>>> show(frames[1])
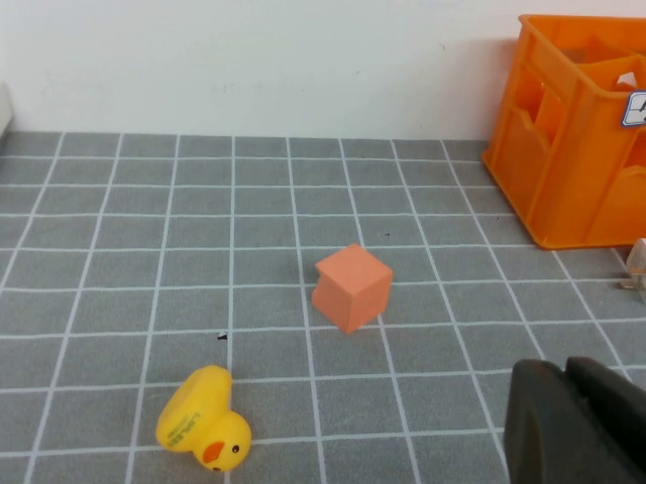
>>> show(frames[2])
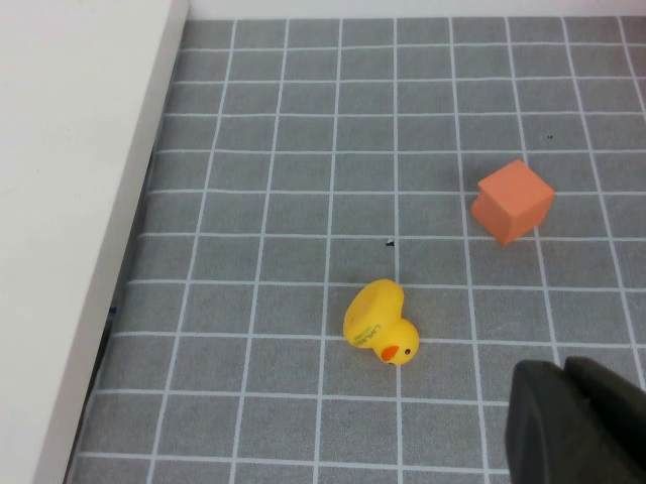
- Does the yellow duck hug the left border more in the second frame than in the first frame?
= no
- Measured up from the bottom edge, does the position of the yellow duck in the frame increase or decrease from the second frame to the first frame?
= decrease
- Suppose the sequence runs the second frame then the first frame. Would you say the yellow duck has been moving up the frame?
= no
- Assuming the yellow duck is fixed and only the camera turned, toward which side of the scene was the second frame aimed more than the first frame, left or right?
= left
